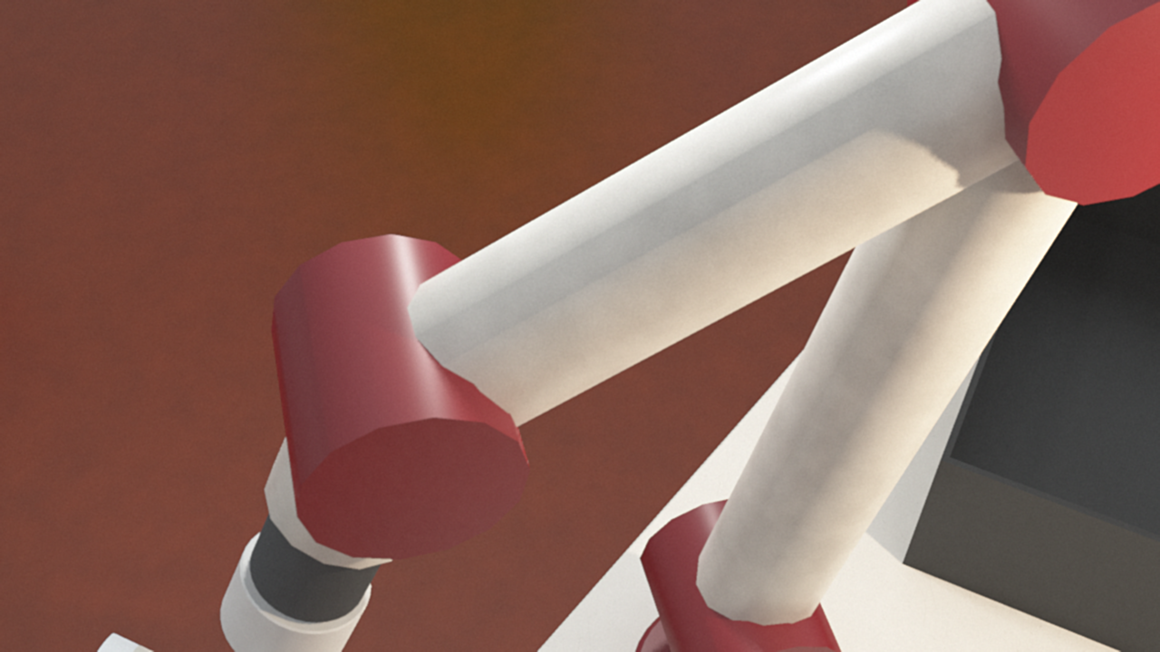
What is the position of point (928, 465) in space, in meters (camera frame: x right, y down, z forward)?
(0.252, 0.101, 0.932)

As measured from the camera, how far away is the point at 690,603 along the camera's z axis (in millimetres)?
697

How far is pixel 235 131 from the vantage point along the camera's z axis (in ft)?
7.304

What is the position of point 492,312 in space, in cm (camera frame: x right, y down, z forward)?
(-3.2, -0.5, 47.3)

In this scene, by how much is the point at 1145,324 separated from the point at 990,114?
66.5 cm

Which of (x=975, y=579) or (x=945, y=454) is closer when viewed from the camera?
(x=945, y=454)

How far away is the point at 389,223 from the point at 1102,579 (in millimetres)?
1464

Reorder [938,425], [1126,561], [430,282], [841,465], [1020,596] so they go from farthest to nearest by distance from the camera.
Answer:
[938,425]
[1020,596]
[1126,561]
[841,465]
[430,282]

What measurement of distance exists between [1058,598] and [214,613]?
1105 millimetres

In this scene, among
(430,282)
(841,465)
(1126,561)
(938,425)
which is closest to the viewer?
(430,282)

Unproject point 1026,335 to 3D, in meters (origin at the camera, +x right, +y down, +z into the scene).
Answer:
(0.350, 0.007, 1.013)

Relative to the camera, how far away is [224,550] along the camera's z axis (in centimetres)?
166.8

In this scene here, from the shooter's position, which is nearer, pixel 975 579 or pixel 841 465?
pixel 841 465

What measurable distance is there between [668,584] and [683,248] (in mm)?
308

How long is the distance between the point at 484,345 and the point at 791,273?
0.115 m

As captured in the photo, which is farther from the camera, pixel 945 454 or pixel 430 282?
pixel 945 454

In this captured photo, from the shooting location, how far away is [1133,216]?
1.077 m

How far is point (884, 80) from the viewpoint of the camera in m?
0.442

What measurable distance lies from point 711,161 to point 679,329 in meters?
0.063

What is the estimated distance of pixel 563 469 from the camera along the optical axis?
1758 mm

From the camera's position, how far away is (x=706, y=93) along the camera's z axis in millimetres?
2308

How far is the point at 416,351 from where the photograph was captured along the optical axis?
0.476 metres

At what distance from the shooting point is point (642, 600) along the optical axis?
857 millimetres
